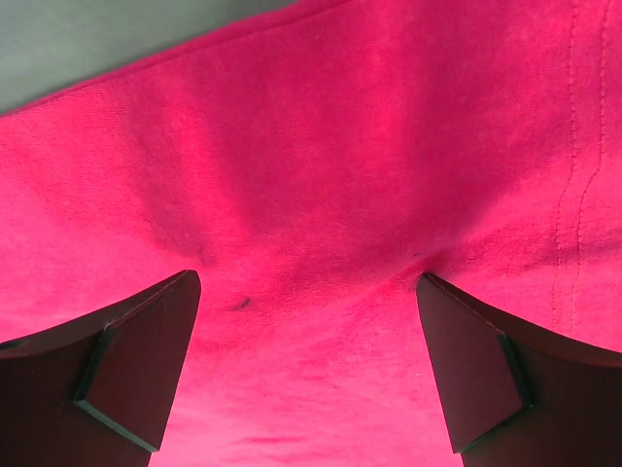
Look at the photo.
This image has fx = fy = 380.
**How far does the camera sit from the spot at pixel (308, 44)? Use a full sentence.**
Measured from the camera, the spot at pixel (308, 44) is 10.0 centimeters away.

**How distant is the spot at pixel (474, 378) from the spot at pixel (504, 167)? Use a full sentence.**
A straight line from the spot at pixel (504, 167) to the spot at pixel (474, 378) would be 6.2 centimeters long.

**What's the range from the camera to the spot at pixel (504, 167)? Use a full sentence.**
The spot at pixel (504, 167) appears at a camera distance of 11.4 centimeters.

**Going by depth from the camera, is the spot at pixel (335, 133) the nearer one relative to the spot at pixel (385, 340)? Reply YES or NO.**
YES.

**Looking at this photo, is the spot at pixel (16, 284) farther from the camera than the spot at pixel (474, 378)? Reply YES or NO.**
YES.

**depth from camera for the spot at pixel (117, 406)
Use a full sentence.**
The distance between the camera and the spot at pixel (117, 406) comes out to 8.8 centimeters.

